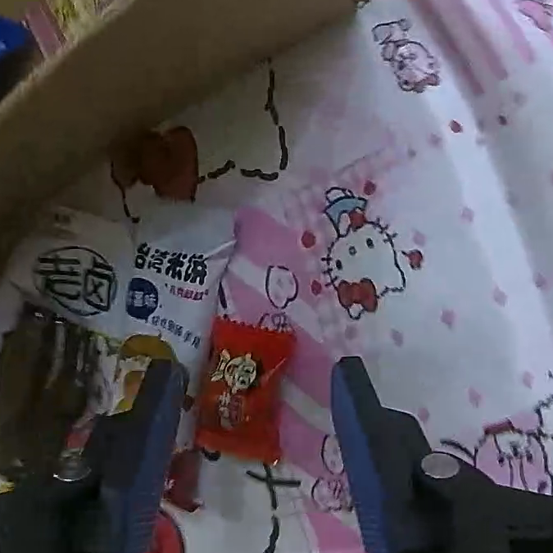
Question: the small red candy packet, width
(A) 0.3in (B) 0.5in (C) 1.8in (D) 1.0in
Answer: D

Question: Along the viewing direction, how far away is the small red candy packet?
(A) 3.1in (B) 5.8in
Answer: B

